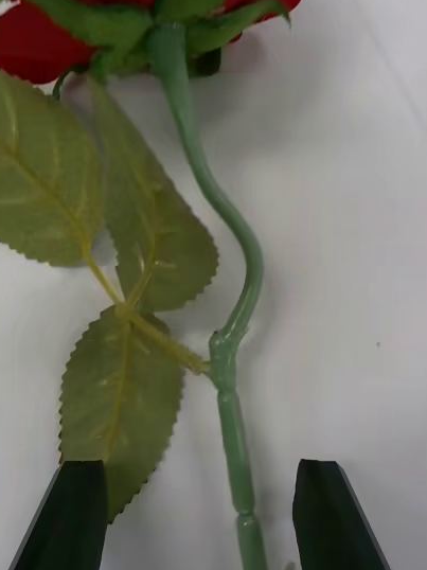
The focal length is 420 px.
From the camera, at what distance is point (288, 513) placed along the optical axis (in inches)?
4.49

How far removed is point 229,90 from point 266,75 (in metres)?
0.014

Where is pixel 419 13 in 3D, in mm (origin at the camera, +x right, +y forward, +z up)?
(73, 143, 97)

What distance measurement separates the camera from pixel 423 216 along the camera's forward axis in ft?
0.427

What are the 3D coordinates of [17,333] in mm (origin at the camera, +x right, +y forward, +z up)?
(-57, 119, -14)

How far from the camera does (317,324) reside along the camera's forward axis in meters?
0.123

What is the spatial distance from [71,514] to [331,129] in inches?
5.05

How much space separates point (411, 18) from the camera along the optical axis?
0.143 metres

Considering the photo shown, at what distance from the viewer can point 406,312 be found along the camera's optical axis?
125 millimetres

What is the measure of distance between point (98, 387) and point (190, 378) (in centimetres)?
2.5

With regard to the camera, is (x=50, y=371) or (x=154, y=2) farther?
(x=50, y=371)

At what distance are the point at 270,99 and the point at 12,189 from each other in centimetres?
8.6

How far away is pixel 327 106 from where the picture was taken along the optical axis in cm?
13.6

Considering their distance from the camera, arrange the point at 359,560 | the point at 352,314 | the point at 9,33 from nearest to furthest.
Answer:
the point at 359,560 → the point at 9,33 → the point at 352,314

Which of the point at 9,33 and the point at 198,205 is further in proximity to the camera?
the point at 198,205

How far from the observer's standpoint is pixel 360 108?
13.6cm

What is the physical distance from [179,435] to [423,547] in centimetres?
7.1

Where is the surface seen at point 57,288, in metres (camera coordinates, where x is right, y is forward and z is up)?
(-0.046, 0.122, -0.001)

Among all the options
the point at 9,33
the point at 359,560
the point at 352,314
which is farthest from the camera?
the point at 352,314

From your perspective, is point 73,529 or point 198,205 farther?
point 198,205

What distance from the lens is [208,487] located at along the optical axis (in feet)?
0.375

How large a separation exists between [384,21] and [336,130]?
4.8 centimetres

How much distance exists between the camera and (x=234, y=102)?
0.441ft
